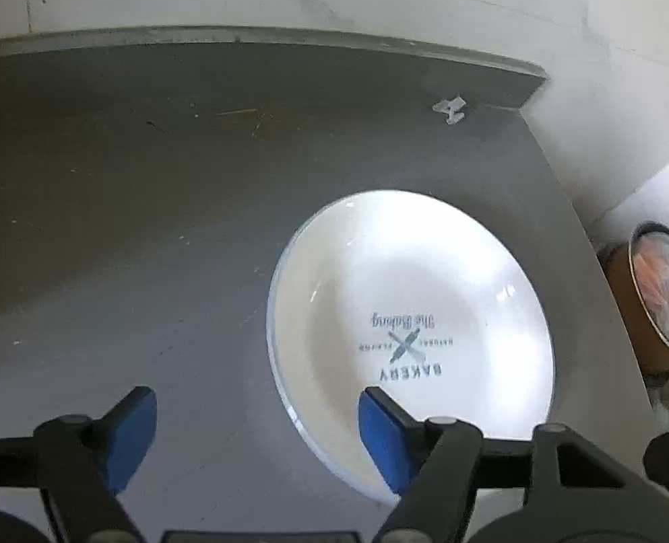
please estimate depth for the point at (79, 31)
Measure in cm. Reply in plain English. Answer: The point at (79, 31) sits 24.0 cm from the camera.
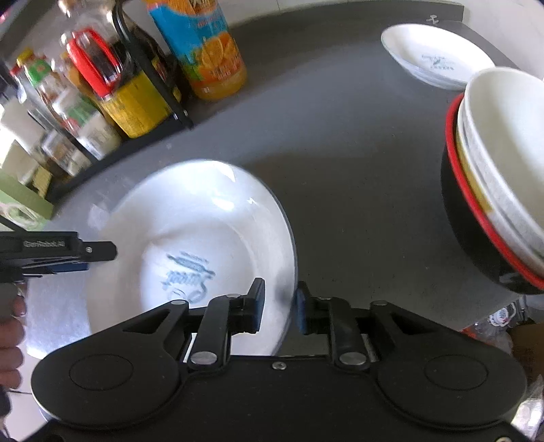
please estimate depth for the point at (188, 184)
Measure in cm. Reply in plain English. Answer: The point at (188, 184) sits 19.7 cm from the camera.
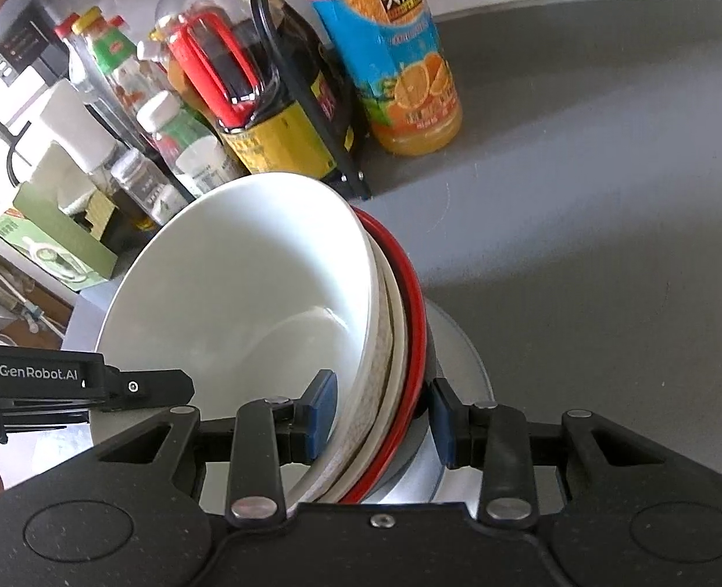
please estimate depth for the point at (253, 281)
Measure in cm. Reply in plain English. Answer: The point at (253, 281) sits 20.3 cm from the camera.
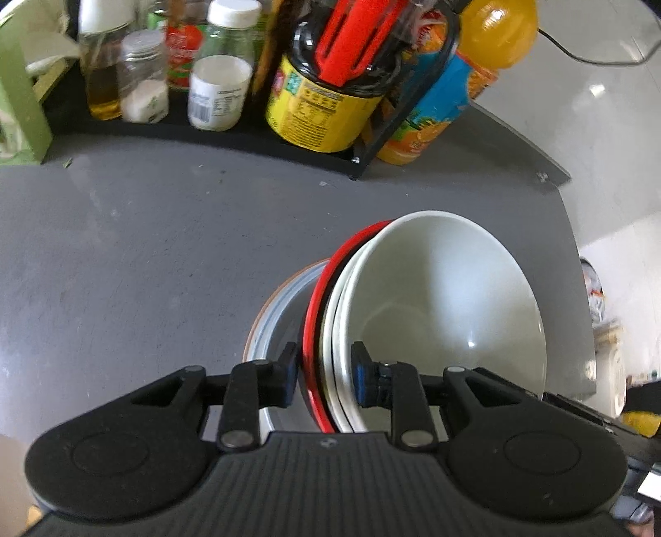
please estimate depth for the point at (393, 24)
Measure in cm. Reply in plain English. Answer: The point at (393, 24) sits 17.3 cm from the camera.
